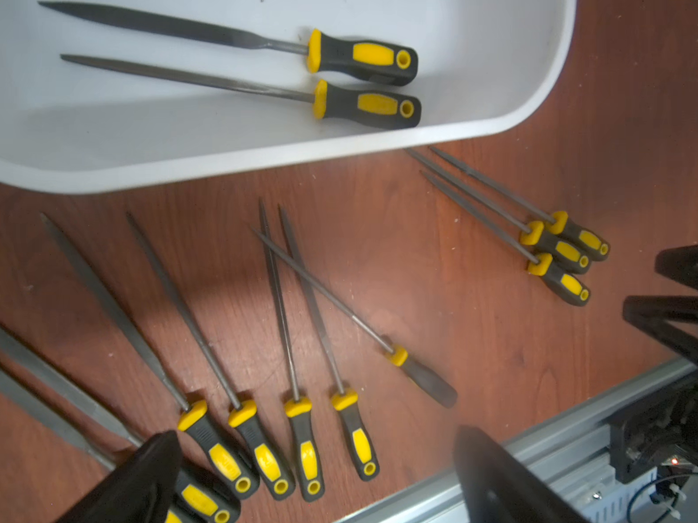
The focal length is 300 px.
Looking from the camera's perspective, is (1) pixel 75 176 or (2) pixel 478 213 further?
(2) pixel 478 213

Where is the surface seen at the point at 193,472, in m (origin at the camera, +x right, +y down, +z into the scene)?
(-0.091, 0.116, 0.163)

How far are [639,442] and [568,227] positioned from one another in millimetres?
232

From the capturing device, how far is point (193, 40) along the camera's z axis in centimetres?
14.4

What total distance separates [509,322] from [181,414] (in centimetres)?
24.1

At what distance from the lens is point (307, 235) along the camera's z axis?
0.179m

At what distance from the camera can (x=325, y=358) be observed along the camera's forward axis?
19.3 centimetres

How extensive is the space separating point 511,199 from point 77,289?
278mm

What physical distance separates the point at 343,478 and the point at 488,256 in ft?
0.599

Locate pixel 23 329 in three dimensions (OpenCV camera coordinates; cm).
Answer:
(-16.1, 3.1, 13.1)

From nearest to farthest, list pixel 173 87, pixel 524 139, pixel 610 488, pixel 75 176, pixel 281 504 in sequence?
pixel 75 176, pixel 173 87, pixel 281 504, pixel 524 139, pixel 610 488

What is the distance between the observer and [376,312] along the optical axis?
20.2 cm

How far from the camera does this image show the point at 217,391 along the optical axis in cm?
16.8

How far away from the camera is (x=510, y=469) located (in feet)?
0.253

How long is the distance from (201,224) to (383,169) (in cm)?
11.3

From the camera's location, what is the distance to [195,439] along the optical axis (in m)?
0.157

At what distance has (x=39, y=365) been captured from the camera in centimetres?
13.3

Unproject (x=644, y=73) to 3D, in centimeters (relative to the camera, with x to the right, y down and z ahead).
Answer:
(23.4, -14.1, 27.0)

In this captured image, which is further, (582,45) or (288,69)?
(582,45)

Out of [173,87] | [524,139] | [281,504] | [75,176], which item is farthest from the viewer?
[524,139]

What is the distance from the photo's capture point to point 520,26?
16.9 cm

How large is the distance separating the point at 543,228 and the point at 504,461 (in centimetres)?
20.1

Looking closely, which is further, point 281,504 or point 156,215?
point 281,504
